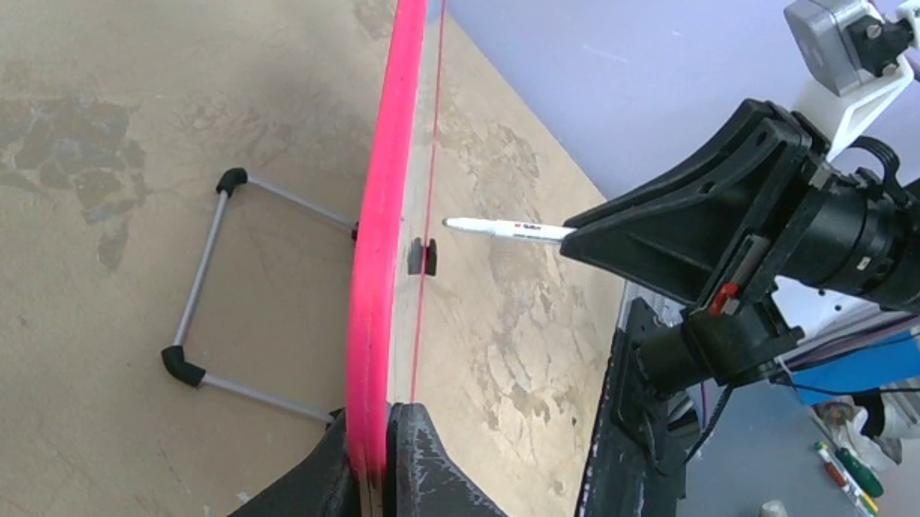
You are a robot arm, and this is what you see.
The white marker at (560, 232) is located 24.8 cm from the end effector's fingertips.
